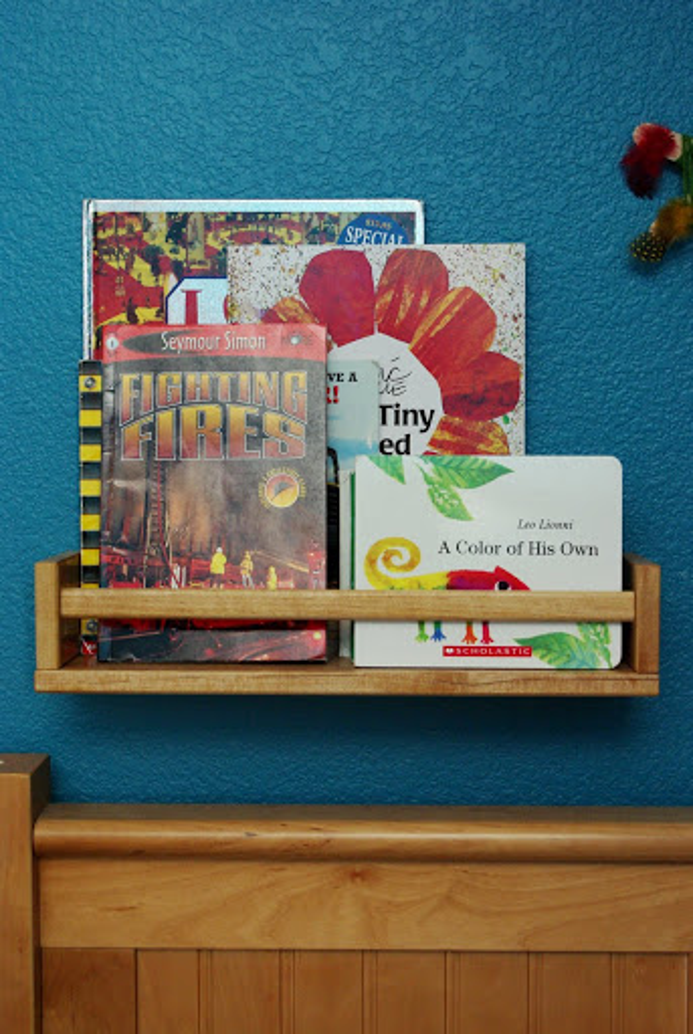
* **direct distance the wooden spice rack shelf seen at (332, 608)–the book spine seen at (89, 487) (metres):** 0.18
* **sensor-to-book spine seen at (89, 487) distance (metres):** 0.98
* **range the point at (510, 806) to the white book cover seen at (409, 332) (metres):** 0.34
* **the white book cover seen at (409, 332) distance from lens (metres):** 1.00
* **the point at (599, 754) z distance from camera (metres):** 1.03
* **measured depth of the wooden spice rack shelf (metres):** 0.94
